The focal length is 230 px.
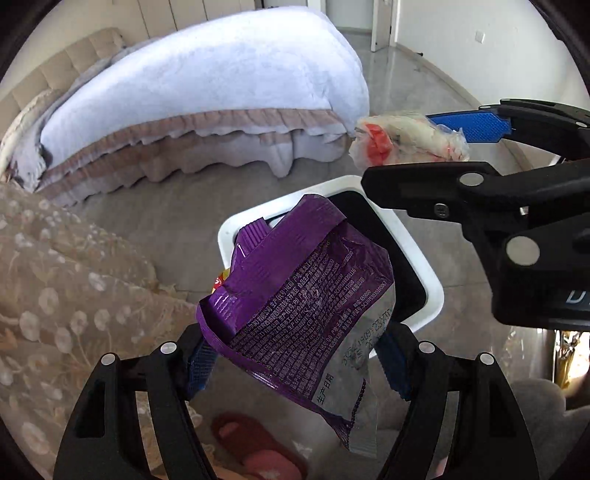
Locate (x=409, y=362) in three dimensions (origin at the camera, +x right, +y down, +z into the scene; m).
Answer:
(0.040, 0.041, 0.066)

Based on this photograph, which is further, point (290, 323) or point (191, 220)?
point (191, 220)

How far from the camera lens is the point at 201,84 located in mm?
402

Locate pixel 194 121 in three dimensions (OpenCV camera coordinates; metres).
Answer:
(-0.267, -0.330, 0.486)

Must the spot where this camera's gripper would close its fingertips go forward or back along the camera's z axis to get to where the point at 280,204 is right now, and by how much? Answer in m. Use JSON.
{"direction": "forward", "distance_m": 0.140}

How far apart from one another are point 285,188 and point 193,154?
12.88 inches

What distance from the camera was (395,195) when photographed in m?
0.076

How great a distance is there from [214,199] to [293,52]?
478 mm

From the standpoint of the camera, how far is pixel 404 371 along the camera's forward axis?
2.56 inches

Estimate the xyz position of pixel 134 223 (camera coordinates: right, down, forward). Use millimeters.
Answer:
(-573, -84, 655)

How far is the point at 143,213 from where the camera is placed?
0.669m

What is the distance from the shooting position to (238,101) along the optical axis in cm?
43.9

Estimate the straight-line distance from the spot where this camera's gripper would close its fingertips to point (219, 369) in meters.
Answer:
0.432

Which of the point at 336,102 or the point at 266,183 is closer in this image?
the point at 336,102

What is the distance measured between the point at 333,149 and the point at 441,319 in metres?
0.527

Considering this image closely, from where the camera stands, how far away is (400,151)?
0.267 ft

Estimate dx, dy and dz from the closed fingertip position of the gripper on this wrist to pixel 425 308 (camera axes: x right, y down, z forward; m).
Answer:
(0.131, 0.028, 0.067)

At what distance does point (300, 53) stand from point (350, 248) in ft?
1.527

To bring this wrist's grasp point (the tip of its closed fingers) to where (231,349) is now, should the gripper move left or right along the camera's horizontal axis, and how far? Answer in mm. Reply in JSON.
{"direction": "left", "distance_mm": 21}

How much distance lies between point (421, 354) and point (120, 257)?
52.2cm

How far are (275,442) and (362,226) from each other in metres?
0.466

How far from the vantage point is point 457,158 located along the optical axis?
7.6cm

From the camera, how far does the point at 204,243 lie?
0.592 metres

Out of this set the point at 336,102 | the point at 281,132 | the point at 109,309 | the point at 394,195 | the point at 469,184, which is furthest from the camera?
the point at 281,132

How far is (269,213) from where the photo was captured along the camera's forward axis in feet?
0.876

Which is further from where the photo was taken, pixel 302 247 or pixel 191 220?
pixel 191 220

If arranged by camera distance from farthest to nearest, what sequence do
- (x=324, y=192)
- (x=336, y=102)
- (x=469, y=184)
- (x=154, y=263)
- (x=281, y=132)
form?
(x=154, y=263)
(x=281, y=132)
(x=336, y=102)
(x=324, y=192)
(x=469, y=184)
